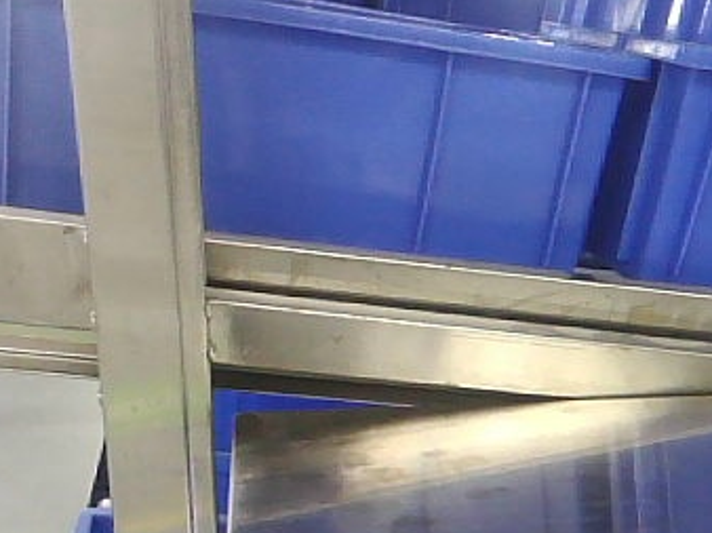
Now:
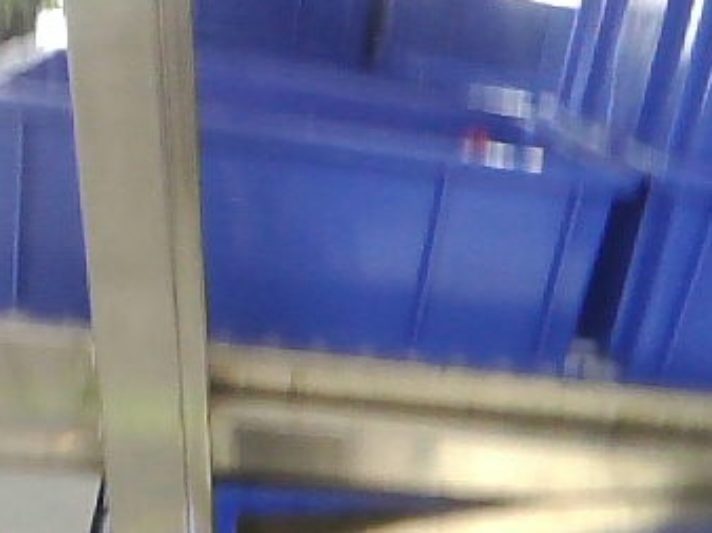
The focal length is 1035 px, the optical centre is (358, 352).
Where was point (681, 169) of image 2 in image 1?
[691, 52]
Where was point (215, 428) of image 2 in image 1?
[212, 316]
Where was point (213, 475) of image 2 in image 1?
[211, 367]
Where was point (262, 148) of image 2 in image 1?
[258, 39]
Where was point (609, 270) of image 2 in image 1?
[618, 175]
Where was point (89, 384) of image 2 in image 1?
[81, 275]
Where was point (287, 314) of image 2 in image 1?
[286, 220]
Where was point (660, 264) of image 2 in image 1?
[670, 158]
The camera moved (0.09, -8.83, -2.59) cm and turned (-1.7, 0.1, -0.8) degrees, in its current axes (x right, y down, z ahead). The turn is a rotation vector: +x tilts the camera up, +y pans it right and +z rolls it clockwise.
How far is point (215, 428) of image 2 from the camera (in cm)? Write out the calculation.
Match in image 1: (212, 316)
Lens distortion: small
Corrected for the turn = (212, 316) rotated by (1.7, -0.1, 0.8) degrees = (211, 283)
Shift in y = 283 - 428 = -145 px
Pixels from centre = 283 - 352 = -69 px
Depth = (focal length * move down - pixels from centre * move ahead) / shift = (1035 * (-8.83) - (-69) * (-2.59)) / (-145) = (-9139.05 - 178.71) / (-145) = -9317.76 / (-145) = 64.3 cm
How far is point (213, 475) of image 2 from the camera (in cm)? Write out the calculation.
Match in image 1: (211, 367)
Lens distortion: small
Corrected for the turn = (211, 367) rotated by (1.7, -0.1, 0.8) degrees = (209, 334)
Shift in y = 334 - 475 = -141 px
Pixels from centre = 334 - 352 = -18 px
Depth = (focal length * move down - pixels from centre * move ahead) / shift = (1035 * (-8.83) - (-18) * (-2.59)) / (-141) = (-9139.05 - 46.62) / (-141) = -9185.67 / (-141) = 65.1 cm
